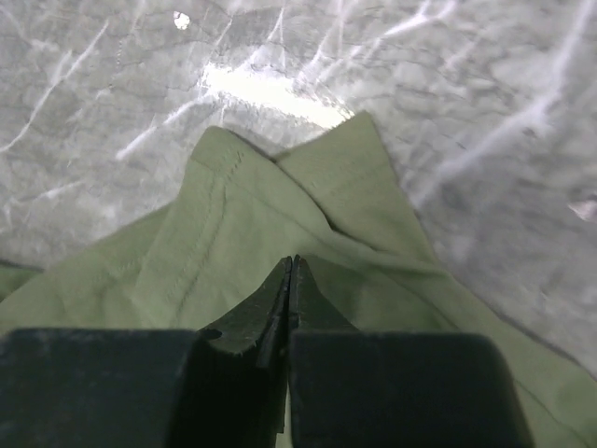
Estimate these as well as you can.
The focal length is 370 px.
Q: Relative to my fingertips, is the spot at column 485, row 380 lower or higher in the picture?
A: lower
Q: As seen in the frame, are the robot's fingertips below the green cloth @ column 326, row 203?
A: yes
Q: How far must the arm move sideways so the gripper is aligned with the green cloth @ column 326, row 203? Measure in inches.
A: 0.5 inches right
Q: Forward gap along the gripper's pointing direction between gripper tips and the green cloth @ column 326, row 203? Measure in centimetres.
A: 2.0 centimetres
